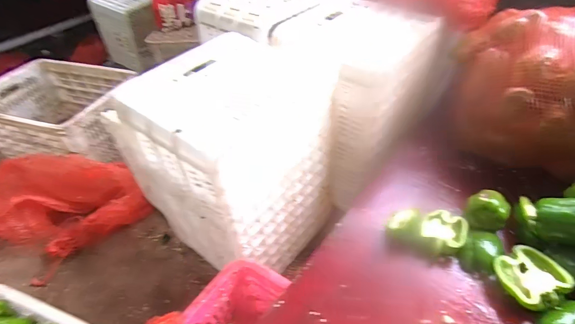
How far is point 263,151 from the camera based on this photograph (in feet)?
2.030

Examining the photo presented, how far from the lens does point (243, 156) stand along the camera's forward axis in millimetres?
588

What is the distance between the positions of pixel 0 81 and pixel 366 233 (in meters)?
1.476

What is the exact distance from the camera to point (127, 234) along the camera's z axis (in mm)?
1045

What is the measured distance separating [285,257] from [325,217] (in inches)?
6.80

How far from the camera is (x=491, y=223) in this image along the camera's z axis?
57.7cm

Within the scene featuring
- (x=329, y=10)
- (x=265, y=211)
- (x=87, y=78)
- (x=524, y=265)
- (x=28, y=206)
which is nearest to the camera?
(x=524, y=265)

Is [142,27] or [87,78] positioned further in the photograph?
[142,27]

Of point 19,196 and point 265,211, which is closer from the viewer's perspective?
point 265,211

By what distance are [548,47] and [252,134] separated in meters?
0.556

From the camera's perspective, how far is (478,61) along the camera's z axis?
2.311ft

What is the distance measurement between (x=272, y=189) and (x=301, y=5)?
1.755 ft

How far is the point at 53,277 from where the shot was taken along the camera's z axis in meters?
0.933

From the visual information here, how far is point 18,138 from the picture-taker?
3.781ft

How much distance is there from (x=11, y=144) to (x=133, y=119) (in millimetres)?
936

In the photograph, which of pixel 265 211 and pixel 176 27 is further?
pixel 176 27

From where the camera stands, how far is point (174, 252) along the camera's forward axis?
963mm

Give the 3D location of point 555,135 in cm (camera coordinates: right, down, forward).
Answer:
(46.8, -4.7, 58.4)

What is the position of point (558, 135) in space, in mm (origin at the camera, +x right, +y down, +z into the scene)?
(472, -46, 580)

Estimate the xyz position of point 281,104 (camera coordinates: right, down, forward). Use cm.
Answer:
(-1.1, -10.4, 61.2)

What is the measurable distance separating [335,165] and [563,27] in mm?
525

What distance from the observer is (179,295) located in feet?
2.852

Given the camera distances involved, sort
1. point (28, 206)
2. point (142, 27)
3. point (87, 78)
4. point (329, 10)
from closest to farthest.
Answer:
point (329, 10) → point (28, 206) → point (87, 78) → point (142, 27)
